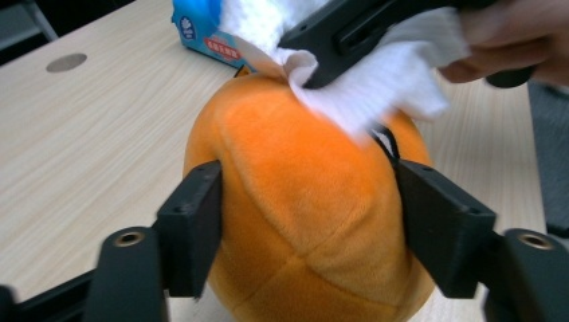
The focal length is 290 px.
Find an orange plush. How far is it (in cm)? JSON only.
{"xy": [314, 263], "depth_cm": 7.4}
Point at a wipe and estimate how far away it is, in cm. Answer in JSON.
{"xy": [388, 83], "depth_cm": 10.3}
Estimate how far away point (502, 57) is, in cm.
13.9
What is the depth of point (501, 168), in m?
0.21
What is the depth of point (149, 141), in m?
0.26
